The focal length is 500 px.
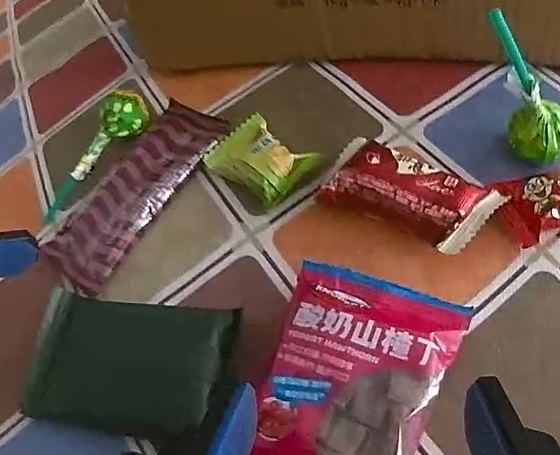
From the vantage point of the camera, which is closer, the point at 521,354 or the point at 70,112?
the point at 521,354

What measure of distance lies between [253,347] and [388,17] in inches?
5.73

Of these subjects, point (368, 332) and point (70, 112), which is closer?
point (368, 332)

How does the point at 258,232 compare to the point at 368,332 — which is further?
the point at 258,232

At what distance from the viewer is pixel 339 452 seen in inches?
4.84

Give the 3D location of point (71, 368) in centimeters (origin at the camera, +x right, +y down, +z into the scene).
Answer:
(-7.9, 5.0, 16.9)

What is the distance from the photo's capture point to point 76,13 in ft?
1.189

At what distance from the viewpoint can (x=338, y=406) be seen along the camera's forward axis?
0.426ft

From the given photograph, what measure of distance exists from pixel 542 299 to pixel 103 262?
16.4 centimetres

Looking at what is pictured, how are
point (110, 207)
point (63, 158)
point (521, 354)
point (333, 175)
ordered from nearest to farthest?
point (521, 354), point (333, 175), point (110, 207), point (63, 158)

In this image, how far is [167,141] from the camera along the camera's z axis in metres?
0.219

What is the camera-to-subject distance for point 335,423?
0.418 feet

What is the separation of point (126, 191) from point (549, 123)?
17.1 cm

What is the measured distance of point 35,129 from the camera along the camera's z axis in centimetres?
27.7

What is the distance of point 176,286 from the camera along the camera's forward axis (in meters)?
0.184

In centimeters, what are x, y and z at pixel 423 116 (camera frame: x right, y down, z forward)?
(5.9, -4.7, 20.0)

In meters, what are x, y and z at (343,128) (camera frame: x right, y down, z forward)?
(0.026, -0.042, 0.207)

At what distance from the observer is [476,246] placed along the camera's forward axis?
0.161m

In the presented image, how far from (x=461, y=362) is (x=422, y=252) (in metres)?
0.041

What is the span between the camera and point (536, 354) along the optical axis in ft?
0.443

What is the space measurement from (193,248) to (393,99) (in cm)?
10.6

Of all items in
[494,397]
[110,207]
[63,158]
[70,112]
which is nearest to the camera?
[494,397]
